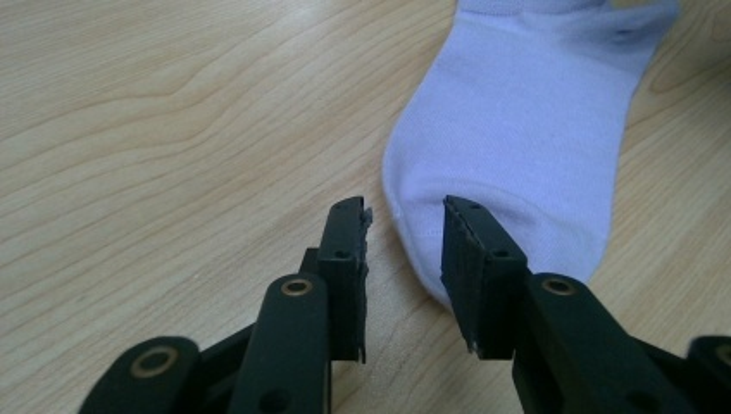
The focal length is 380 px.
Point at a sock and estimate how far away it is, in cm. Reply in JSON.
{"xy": [506, 137], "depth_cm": 14.6}
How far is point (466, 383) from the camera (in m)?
0.105
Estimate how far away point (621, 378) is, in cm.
4.9
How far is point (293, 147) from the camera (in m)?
0.139
